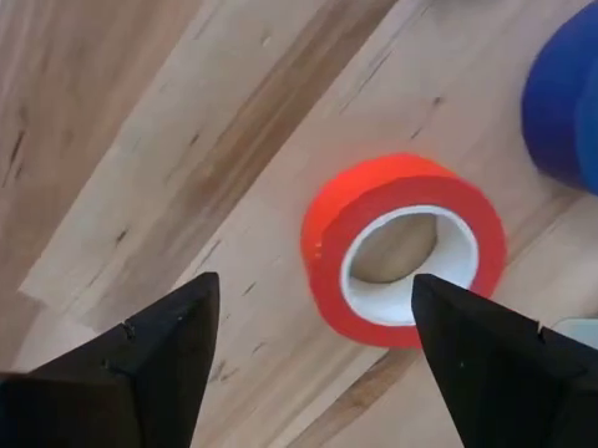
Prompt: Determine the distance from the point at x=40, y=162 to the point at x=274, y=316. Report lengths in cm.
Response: 10.0cm.

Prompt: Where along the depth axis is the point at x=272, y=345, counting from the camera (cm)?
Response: 16.5cm.

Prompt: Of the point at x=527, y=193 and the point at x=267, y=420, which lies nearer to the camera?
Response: The point at x=527, y=193.

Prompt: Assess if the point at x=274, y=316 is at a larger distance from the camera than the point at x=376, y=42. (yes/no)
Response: Yes.

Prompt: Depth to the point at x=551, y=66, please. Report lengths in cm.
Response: 12.7cm.

